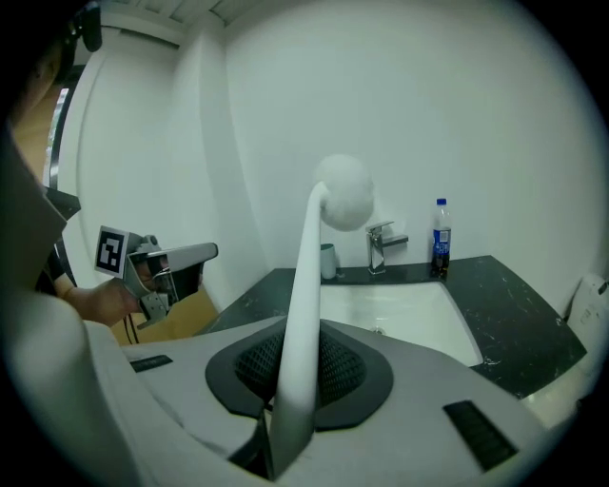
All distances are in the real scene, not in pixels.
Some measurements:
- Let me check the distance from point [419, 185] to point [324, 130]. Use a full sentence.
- The segment joining point [419, 185] and point [324, 130] has a length of 19 in.
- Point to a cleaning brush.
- [307, 277]
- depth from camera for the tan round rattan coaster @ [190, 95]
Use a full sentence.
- I can't find the tan round rattan coaster in this picture.
